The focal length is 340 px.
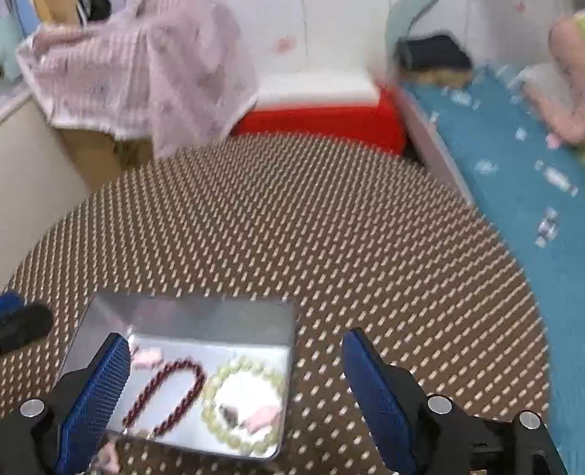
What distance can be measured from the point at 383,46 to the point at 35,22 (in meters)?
1.47

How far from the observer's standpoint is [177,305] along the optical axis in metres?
0.21

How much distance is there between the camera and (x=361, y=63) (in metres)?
1.50

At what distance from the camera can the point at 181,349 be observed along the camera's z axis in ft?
0.82

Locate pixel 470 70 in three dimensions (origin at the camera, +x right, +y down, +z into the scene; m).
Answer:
(0.792, -0.706, 1.198)

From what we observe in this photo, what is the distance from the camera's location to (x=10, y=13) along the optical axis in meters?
0.68

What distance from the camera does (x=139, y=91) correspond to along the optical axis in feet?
2.65

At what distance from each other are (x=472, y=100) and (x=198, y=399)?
4.675 feet

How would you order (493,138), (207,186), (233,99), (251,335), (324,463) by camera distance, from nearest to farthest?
(324,463) < (251,335) < (207,186) < (493,138) < (233,99)

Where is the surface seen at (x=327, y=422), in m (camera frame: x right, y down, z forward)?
(0.029, 0.126, 0.212)

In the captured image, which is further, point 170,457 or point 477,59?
point 477,59

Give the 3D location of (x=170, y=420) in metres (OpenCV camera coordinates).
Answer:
(-0.083, 0.132, 0.209)

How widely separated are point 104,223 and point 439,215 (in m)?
0.39

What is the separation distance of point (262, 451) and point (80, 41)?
4.103 feet

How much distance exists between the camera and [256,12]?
131.0 cm

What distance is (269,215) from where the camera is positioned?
1.178 ft

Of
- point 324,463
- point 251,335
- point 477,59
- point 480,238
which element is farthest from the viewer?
point 477,59

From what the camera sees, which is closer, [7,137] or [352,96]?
[7,137]

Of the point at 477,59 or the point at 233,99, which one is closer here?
the point at 233,99

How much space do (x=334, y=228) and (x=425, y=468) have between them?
286mm

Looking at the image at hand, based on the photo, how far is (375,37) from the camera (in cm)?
139.4

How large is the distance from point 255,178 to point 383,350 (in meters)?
0.25

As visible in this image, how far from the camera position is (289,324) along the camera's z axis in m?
0.21
